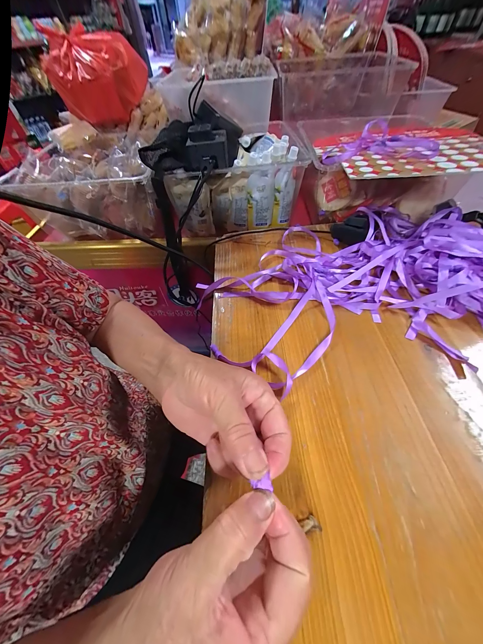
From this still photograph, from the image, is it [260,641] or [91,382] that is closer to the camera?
[260,641]

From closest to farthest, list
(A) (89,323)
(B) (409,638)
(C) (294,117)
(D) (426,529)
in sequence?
(B) (409,638) < (D) (426,529) < (A) (89,323) < (C) (294,117)

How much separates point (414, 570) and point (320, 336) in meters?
0.214

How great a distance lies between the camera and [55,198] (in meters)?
0.482

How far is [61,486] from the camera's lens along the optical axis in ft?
0.735

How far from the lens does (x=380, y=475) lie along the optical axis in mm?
216

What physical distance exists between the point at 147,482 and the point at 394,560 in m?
0.321

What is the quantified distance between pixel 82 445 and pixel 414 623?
308 millimetres

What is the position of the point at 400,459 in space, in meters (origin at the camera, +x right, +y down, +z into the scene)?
(0.150, 0.130, 0.222)

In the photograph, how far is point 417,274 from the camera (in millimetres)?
349

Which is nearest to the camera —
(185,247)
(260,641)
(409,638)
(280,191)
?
(260,641)

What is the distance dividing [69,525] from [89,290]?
24.7 centimetres

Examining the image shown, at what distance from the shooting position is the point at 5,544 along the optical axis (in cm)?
18.1

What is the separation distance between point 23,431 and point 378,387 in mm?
345

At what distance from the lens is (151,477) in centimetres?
36.6

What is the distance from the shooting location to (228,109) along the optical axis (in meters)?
0.603

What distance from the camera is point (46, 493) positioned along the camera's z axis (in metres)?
0.210

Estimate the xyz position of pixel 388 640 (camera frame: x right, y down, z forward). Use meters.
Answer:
(0.100, 0.215, 0.159)

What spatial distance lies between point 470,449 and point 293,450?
0.167 m

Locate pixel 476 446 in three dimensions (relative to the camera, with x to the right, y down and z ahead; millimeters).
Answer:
(224, 119, 224)

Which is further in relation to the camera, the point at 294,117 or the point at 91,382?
the point at 294,117

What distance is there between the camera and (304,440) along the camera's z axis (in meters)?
0.239

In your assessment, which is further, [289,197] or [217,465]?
[289,197]
